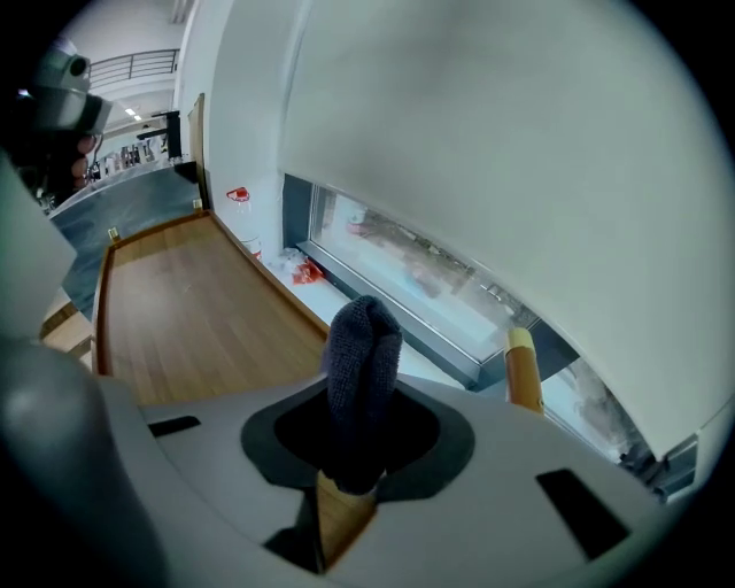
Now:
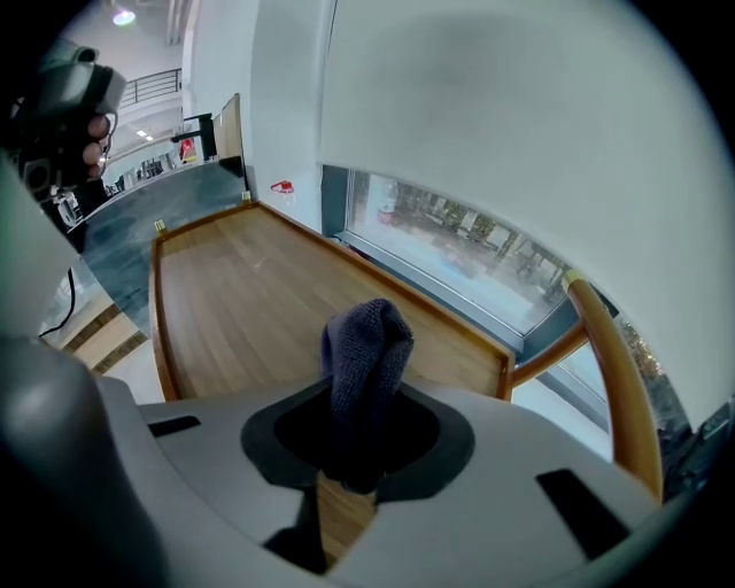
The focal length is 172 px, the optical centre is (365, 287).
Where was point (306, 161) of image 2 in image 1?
[267, 167]
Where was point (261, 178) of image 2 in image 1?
[216, 185]
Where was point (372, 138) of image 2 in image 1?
[328, 149]
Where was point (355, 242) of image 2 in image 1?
[316, 255]
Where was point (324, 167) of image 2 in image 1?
[286, 175]
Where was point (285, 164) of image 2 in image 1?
[244, 170]
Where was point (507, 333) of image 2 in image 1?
[462, 360]
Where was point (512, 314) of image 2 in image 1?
[472, 338]
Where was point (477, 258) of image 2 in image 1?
[445, 276]
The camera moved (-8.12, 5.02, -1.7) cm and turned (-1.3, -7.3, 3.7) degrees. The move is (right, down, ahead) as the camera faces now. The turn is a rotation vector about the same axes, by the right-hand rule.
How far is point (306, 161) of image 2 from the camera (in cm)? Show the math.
Match in image 1: (267, 167)
Lens distortion: too large to triangulate
Depth by eye ≈ 49.5 cm
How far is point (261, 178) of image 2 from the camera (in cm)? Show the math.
Match in image 1: (216, 185)
Lens distortion: too large to triangulate
Depth by eye ≈ 42.3 cm
